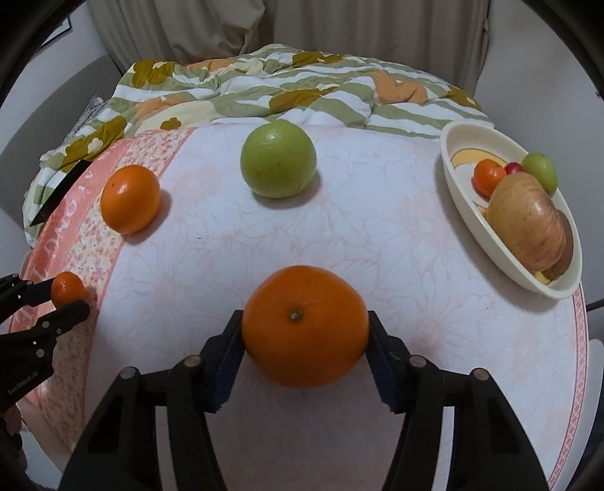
lens-to-cream oval bowl at pixel (464, 212) distance: 130 mm
the pink tablecloth at pixel (378, 234) ↔ the cream oval bowl at pixel (464, 212) distance: 67 mm
camera-to-pink tablecloth at pixel (378, 234) distance: 151 mm
distance camera to the spot at pixel (348, 220): 157 mm
the spot at pixel (162, 434) range from camera: 97 mm
the spot at pixel (401, 222) → the spot at pixel (201, 177) length: 170 mm
